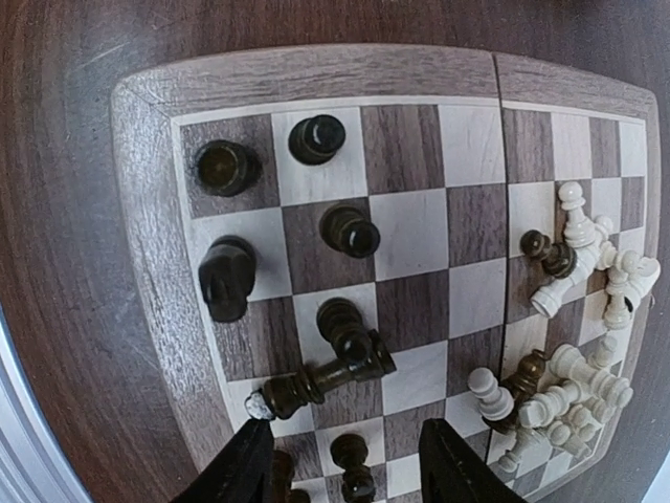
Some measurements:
Estimate depth: the point at column 596, row 212. In mm, please. Leave out the unit.
=> 147
Which of the point at column 124, row 243 and the point at column 553, row 23 is the camera farther from?
=> point at column 553, row 23
Estimate the distance between the camera and the point at column 497, row 348. In mm, please. Leave out the unit.
=> 146
How far is the point at column 556, row 466 located from the point at column 604, row 279? In mm, please. Leave out the unit.
=> 143
